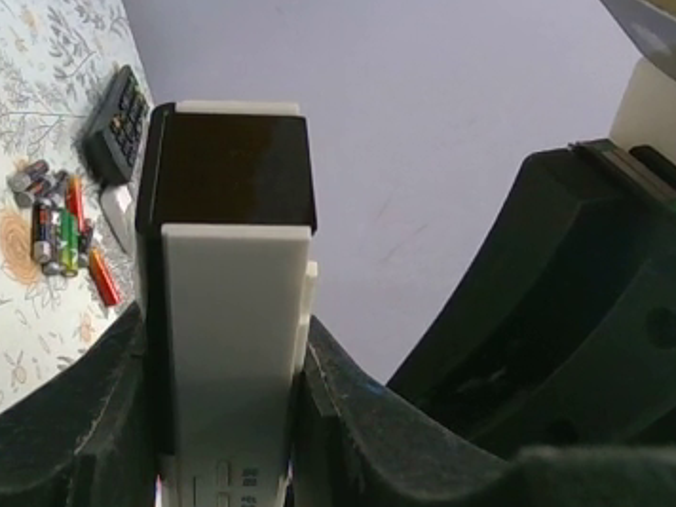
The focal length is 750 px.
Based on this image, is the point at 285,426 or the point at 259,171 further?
the point at 285,426

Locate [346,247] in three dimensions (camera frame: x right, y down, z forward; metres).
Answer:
(0.007, -0.006, 0.818)

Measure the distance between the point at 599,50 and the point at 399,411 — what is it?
76.7 cm

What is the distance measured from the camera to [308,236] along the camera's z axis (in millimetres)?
91

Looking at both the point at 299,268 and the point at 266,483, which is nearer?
the point at 299,268

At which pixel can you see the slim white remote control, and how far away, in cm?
(234, 342), 10.2 cm

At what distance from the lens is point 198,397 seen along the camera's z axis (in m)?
0.11

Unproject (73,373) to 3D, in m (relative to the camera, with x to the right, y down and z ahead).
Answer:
(-0.037, 0.017, 0.102)

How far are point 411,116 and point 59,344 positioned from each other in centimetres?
49.2

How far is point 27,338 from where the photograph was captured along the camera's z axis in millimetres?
387

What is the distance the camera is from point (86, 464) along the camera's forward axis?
7.1 centimetres

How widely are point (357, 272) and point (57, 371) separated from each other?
450 millimetres

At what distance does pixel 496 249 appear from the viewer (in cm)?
18.6

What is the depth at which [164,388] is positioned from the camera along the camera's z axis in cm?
10.9

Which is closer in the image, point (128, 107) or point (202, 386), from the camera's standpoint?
point (202, 386)

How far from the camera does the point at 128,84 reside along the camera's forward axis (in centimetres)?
64.6

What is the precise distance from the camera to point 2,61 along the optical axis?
45.2 cm

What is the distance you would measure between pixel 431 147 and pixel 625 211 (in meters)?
0.64
